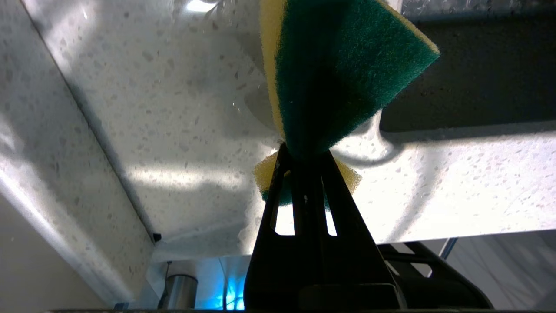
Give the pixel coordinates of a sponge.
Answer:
(339,69)

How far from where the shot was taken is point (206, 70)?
0.437 ft

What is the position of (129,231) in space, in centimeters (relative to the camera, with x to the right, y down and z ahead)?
(-9.3, 4.4, 17.6)

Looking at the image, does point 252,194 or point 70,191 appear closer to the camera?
point 70,191

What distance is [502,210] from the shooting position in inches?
8.18

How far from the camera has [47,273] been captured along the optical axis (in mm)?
131

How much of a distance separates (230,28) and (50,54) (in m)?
0.082

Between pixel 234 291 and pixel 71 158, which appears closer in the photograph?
pixel 71 158

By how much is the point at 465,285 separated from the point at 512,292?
35.9 centimetres

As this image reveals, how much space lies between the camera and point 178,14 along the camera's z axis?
0.390 ft

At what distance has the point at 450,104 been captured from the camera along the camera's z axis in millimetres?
199

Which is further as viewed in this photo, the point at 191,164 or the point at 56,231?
the point at 191,164

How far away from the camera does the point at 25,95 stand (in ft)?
0.362

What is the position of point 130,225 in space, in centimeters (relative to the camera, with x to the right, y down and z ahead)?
(-9.4, 4.1, 17.7)

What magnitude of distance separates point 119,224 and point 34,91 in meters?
0.084

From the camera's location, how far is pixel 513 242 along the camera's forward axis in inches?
26.14

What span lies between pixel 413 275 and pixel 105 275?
20.27 inches

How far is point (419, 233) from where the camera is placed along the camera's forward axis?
219mm
